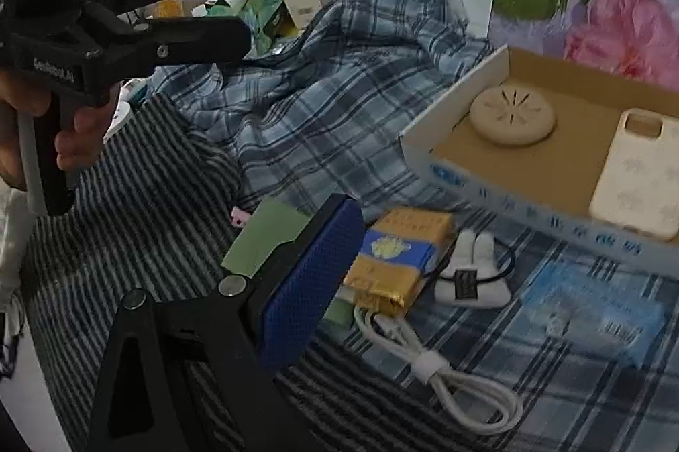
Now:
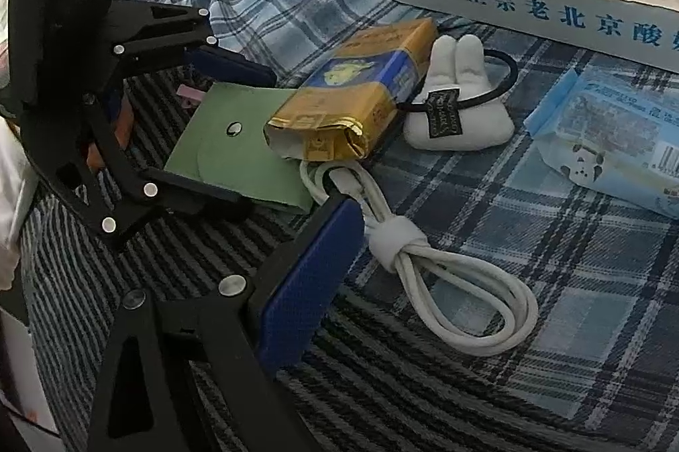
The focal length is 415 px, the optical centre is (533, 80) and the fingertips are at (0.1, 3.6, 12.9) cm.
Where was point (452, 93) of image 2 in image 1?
[472, 273]
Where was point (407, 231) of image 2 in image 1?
[438, 361]
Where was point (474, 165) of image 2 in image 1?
[482, 317]
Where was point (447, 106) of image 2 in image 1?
[469, 282]
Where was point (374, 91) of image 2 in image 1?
[413, 273]
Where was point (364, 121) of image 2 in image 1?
[406, 294]
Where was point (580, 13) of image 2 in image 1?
[560, 221]
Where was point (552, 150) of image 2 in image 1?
[536, 314]
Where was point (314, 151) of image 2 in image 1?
[363, 300]
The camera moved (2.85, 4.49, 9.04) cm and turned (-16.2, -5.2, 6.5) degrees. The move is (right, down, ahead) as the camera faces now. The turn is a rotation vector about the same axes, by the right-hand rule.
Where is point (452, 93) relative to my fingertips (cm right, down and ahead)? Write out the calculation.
Same point in image 1: (472, 273)
Lens distortion: significant, but it mostly cancels in the depth
Corrected for the turn = (472, 273) rotated by (16.2, 5.2, -6.5) degrees = (528, 146)
Parallax in x = 528 - 452 = 76 px
Pixels from centre = 528 - 533 = -5 px
Depth = (focal length * move right - pixels from centre * move ahead) / parallax = (415 * 2.85 - (-5) * 9.04) / 76 = (1182.75 - (-45.2)) / 76 = 1227.95 / 76 = 16.2 cm
Right of the camera = (x - centre x) * depth / focal length = (452 - 533) * 16.2 / 415 = -3.2 cm
Down from the camera = (y - centre y) * depth / focal length = (93 - 80) * 16.2 / 415 = 0.5 cm
From the fingertips = (right, down, depth) - fingertips = (-3.2, 0.5, 16.2) - (0.1, 3.6, 12.9) = (-3.3, -3.1, 3.3) cm
Would the fingertips close on that exact spot? no
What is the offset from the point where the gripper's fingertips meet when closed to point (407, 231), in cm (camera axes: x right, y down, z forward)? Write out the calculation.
Same point in image 1: (438, 361)
Lens distortion: significant, but it mostly cancels in the depth
Corrected for the turn = (438, 361) rotated by (16.2, 5.2, -6.5) degrees = (508, 217)
Parallax in x = 508 - 407 = 101 px
Pixels from centre = 508 - 533 = -25 px
Depth = (focal length * move right - pixels from centre * move ahead) / parallax = (415 * 2.85 - (-25) * 9.04) / 101 = (1182.75 - (-226)) / 101 = 1408.75 / 101 = 13.9 cm
Right of the camera ≈ -4.6 cm
Down from the camera ≈ 5.6 cm
From the fingertips = (right, down, depth) - fingertips = (-4.6, 5.6, 13.9) - (0.1, 3.6, 12.9) = (-4.7, 2.0, 1.0) cm
Would the fingertips close on that exact spot? no
